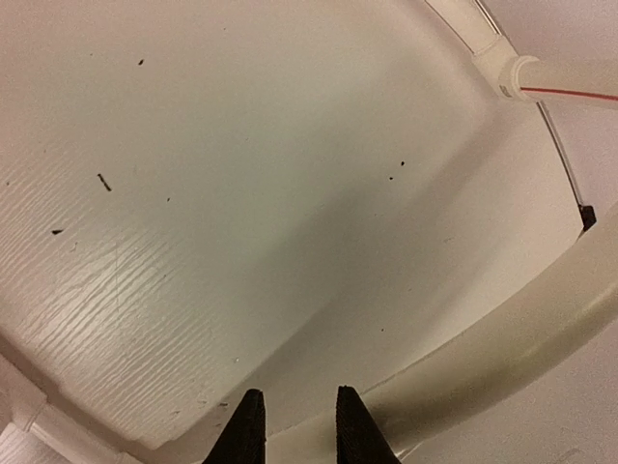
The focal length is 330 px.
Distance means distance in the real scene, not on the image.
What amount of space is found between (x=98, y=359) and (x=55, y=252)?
0.07 m

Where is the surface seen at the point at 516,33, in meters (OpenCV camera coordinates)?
(0.226, -0.210, 0.257)

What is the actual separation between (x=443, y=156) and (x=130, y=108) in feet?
0.74

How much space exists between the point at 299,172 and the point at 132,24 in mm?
155

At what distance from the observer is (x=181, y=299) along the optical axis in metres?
0.19

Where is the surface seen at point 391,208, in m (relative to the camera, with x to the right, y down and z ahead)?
(0.063, -0.017, 0.226)

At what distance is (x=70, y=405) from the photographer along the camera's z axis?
171mm

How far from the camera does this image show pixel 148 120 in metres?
0.18

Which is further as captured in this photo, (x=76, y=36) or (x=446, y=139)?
(x=446, y=139)

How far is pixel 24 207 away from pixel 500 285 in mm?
375

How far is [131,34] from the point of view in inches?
6.85

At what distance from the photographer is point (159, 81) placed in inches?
7.16

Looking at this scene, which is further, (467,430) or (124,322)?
(467,430)

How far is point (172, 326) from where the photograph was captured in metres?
0.19

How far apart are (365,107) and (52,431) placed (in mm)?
330

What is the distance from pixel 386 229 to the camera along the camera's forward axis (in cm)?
22.6

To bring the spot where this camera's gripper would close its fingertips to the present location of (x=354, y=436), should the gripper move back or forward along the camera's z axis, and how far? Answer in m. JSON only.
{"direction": "back", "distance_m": 0.027}

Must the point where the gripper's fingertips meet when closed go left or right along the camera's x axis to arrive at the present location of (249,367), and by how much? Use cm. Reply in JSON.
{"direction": "left", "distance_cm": 3.6}

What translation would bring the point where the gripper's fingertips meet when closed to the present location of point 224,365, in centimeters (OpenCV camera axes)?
(-5.2, 3.5, 10.6)

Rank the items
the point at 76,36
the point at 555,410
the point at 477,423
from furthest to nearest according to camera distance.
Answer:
the point at 477,423, the point at 555,410, the point at 76,36

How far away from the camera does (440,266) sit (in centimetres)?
24.0

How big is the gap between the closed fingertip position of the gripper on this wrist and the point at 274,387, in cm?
12.9

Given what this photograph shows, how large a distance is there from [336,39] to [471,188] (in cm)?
15.7

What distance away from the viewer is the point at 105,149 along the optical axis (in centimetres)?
17.5

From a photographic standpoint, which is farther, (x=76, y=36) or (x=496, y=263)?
(x=496, y=263)

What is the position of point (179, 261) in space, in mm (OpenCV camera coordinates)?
(-74, 17, 191)

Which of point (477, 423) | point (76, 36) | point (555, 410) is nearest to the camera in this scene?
point (76, 36)
